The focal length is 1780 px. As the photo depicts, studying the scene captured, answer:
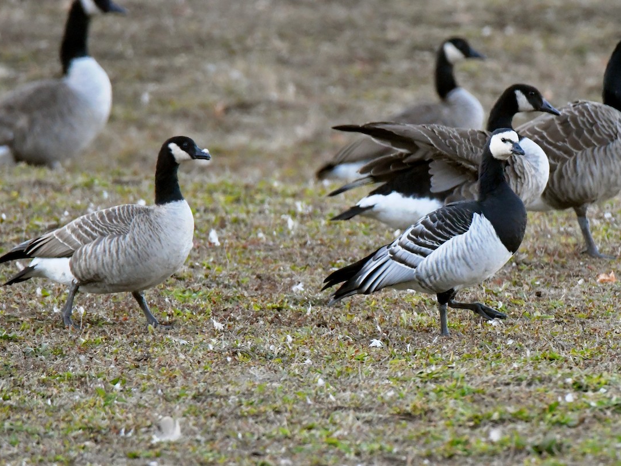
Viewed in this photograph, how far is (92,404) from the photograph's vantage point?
34.2ft

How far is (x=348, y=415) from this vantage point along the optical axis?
9.80 m

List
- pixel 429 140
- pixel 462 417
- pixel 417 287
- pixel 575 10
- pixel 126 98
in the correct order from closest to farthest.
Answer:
pixel 462 417
pixel 417 287
pixel 429 140
pixel 126 98
pixel 575 10

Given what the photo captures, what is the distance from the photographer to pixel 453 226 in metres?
12.1

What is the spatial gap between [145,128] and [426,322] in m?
16.1

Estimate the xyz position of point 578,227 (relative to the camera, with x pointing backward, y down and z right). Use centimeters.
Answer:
(-1850, -6, 280)

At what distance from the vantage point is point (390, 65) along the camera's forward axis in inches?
1309

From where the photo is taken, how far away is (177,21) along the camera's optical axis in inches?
1435

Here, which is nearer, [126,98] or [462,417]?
[462,417]

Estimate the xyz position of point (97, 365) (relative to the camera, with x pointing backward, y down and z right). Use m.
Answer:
(-11.59, 0.86, -1.39)

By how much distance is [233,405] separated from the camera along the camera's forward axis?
10.2 metres

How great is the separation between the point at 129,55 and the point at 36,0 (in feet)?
18.1

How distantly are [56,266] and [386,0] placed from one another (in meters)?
26.1

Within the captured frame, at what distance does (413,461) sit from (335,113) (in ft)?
69.4

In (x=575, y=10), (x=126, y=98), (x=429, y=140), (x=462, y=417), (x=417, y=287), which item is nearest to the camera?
(x=462, y=417)

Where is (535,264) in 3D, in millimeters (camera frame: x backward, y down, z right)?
(-15956, 283, 2021)

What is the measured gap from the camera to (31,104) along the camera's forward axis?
80.6ft

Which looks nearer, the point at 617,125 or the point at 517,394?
the point at 517,394

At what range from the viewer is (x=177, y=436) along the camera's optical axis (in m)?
9.46

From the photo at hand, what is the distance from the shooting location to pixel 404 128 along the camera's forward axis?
48.9 ft

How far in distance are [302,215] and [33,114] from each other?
6654 millimetres

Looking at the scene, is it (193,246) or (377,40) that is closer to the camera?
(193,246)

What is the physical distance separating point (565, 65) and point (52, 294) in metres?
19.4
